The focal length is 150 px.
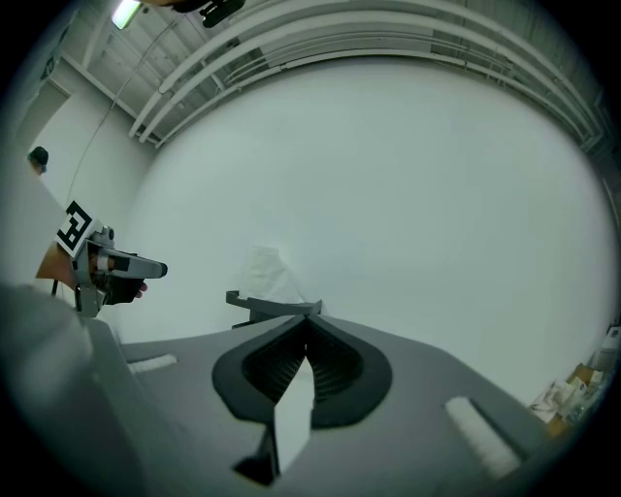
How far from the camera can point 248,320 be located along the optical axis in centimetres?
34.8

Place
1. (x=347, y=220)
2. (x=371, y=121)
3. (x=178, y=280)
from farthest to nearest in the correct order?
(x=178, y=280), (x=371, y=121), (x=347, y=220)

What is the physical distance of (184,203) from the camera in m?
0.560

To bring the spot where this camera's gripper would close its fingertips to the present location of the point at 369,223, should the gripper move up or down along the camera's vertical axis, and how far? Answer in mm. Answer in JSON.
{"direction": "up", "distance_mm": 103}

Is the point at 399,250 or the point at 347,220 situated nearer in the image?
the point at 399,250

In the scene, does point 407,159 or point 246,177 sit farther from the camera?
point 246,177

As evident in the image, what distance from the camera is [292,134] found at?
17.84 inches

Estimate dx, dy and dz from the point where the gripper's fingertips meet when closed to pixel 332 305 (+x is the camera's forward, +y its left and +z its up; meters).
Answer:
(0.197, -0.056, -0.076)

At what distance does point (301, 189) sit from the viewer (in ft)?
1.259

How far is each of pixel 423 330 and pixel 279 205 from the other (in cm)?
45.9

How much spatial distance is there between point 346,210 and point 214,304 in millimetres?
464

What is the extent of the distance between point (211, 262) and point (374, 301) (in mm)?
478

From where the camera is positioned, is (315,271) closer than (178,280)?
Yes

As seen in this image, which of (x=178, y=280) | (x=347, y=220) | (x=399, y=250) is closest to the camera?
(x=399, y=250)

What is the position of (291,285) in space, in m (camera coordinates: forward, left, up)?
(0.333, 0.042, -0.093)

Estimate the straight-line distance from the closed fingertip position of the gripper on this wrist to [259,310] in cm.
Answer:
17.9

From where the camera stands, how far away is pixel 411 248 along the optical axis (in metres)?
0.280

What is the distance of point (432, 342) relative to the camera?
0.225 meters

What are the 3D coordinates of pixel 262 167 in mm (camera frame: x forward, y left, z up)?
(447, 159, 264)

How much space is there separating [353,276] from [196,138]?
4.297 ft

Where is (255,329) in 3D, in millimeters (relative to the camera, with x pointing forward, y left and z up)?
(79, 33, -51)

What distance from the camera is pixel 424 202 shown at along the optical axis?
28.9cm

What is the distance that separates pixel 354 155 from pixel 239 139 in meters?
0.542

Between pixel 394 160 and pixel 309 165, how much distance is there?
0.785 feet

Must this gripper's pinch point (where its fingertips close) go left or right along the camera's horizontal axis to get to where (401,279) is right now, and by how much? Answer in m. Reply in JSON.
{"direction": "right", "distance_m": 0.199}

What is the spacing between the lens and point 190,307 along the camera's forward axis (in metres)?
0.414

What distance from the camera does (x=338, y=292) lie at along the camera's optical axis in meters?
0.305
